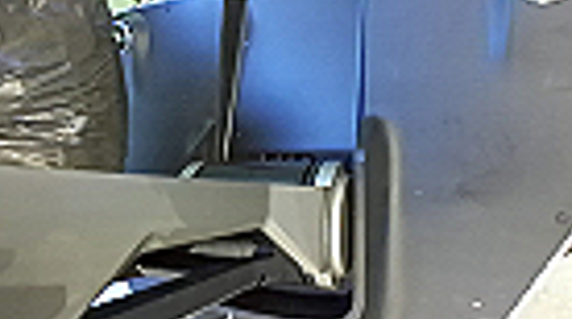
**Range to the point at <122, 271> in m? Tell me briefly.**
About 0.16 meters.

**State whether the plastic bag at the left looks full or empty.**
The bag looks full and bulging.

**Say the depth of the point at <495, 118>. Give it in m. Answer in a sentence.**
The camera is 0.36 meters from the point at <495, 118>.

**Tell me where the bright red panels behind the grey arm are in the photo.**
The panels behind the grey arm are blue, not red, and they are at the top of the photo.

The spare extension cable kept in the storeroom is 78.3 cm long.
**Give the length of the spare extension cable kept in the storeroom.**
78.3 cm

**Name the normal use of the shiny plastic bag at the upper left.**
Holding rubbish

**Between the trash bag located at <26, 72> and the point at <209, 113>, how far is it in m? Tell me briefly.**
Estimated: 0.24 meters.

**Ranking the point at <72, 200> and the trash bag located at <26, 72> by distance from the camera, which comes out farther? Answer in a sentence.**
The more distant is the trash bag located at <26, 72>.

